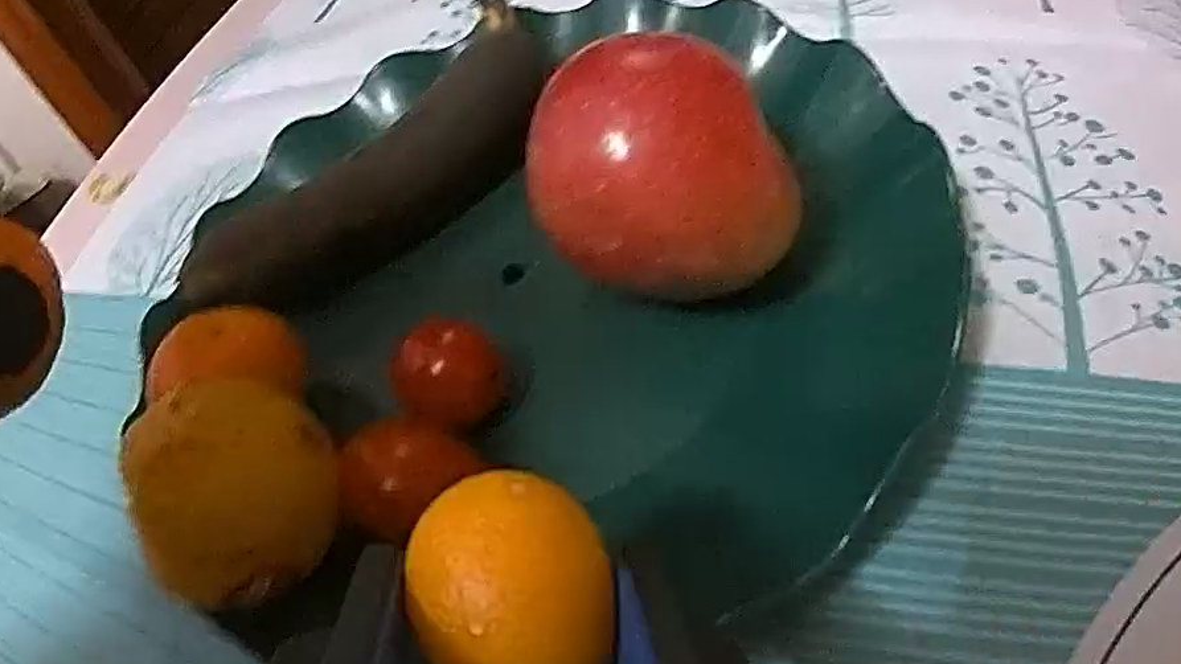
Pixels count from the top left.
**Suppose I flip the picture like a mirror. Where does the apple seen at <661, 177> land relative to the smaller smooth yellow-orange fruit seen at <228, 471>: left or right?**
left

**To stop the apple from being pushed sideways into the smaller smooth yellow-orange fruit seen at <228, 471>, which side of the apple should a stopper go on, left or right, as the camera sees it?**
left

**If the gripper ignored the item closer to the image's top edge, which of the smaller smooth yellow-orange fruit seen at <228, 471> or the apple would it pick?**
the smaller smooth yellow-orange fruit

